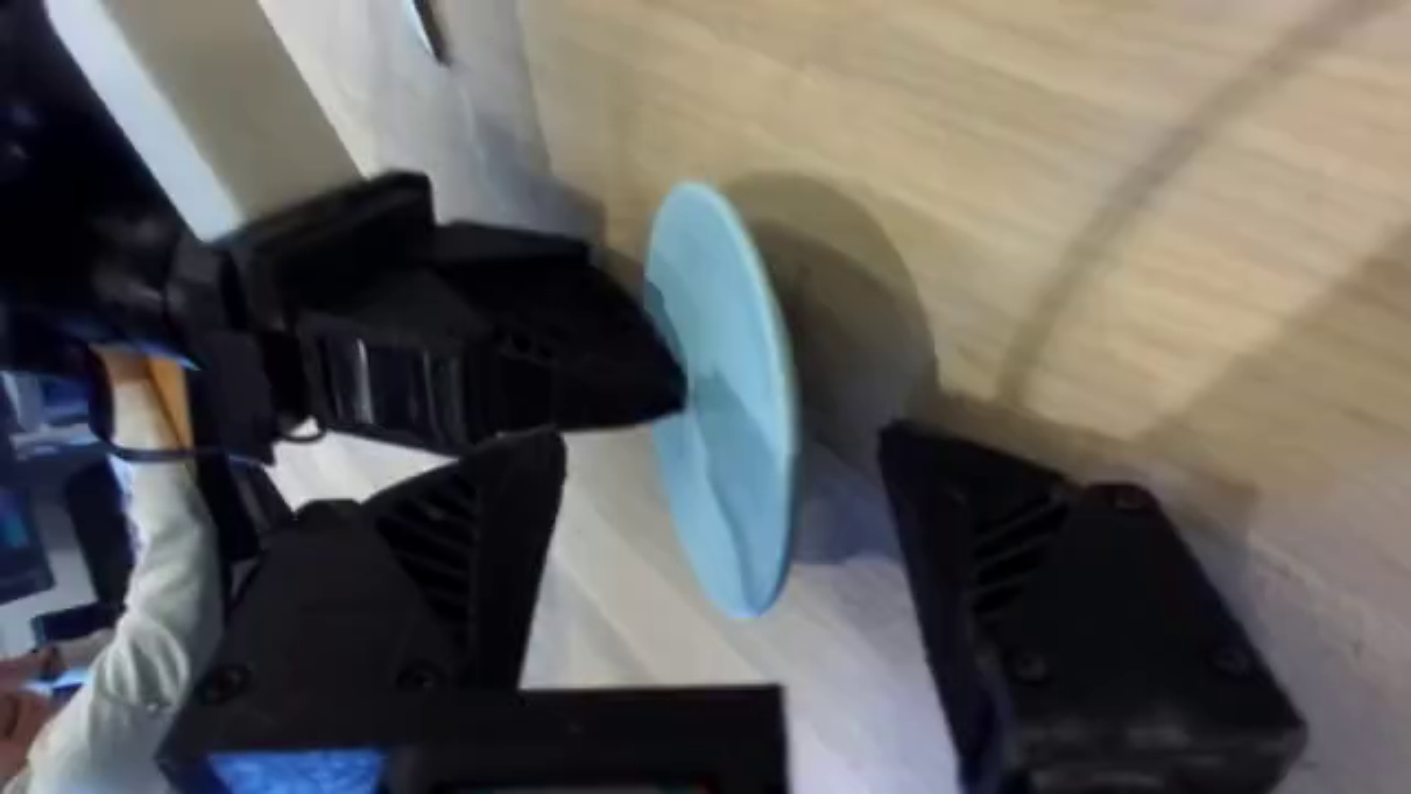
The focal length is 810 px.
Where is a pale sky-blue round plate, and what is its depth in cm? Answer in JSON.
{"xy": [728, 442], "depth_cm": 21.3}
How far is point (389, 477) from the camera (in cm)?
47.2
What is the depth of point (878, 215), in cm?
19.8
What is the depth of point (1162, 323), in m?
0.158
